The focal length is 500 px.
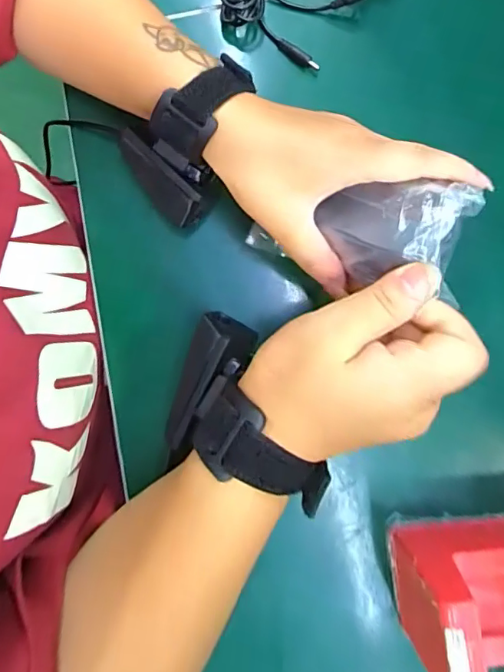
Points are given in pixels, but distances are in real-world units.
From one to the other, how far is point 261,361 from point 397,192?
10.3 cm

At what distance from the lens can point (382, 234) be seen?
0.767 feet

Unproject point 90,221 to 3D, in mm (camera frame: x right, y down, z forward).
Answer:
(-105, -77, 315)

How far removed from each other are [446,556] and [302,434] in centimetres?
11.6

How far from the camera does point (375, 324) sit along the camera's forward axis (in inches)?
8.57

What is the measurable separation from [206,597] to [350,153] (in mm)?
228

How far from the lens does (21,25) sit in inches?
10.00

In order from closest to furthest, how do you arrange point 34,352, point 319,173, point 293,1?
point 319,173
point 34,352
point 293,1

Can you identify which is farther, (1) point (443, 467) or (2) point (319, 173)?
(1) point (443, 467)

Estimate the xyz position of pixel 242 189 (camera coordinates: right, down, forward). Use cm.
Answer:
(-0.5, -8.0, 25.5)

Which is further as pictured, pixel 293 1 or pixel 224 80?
pixel 293 1

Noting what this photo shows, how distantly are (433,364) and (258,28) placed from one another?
254mm

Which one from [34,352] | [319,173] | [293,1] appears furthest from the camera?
[293,1]

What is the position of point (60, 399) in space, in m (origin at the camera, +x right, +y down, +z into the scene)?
(-0.097, 0.025, 0.275)

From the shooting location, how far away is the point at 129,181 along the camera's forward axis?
0.321 meters

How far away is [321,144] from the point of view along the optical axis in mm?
232

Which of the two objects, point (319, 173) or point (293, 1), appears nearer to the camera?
point (319, 173)

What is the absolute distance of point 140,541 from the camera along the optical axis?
302mm

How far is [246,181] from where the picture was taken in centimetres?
24.9

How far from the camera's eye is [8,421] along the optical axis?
0.239 m

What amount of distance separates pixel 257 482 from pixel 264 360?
2.05 inches

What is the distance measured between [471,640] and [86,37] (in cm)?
34.1

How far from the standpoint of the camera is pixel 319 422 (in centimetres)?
23.5
